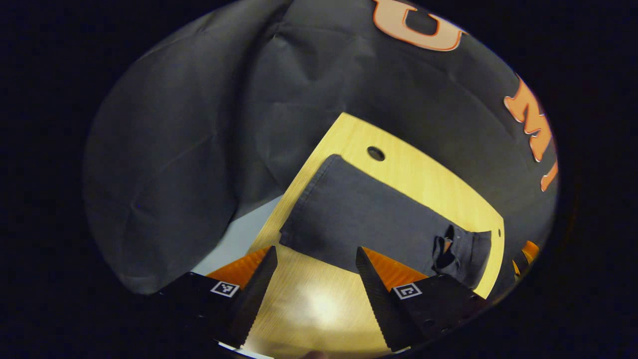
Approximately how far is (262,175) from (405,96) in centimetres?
75.2

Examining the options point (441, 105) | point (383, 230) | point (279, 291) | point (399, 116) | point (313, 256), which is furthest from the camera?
point (399, 116)

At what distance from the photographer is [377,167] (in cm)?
36.5

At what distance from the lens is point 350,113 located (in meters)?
0.541

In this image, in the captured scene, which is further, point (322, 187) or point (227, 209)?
point (227, 209)

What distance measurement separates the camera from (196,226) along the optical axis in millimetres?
517

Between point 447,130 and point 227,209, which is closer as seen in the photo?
point 447,130

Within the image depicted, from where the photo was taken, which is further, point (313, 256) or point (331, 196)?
point (331, 196)

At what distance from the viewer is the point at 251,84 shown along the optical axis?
411 millimetres

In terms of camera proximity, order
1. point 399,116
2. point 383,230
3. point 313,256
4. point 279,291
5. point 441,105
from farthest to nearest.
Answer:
point 399,116 > point 441,105 > point 383,230 > point 313,256 > point 279,291

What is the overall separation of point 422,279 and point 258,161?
2.484 feet

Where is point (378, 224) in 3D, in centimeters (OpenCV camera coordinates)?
(10.5, 8.5, 26.1)

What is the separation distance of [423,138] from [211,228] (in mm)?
1022

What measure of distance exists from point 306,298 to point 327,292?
0.103 feet

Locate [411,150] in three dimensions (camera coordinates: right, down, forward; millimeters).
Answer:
(312, -120, 464)

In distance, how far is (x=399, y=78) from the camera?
34.8cm

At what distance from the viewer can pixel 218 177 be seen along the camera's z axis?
0.536m

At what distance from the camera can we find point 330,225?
0.238m

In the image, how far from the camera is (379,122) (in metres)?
0.518

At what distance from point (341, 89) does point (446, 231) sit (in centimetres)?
59.0

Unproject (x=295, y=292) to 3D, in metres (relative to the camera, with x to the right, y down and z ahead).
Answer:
(-0.031, 0.166, 0.161)

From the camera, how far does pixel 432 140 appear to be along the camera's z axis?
443 mm

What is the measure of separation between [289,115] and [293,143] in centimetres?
14.7
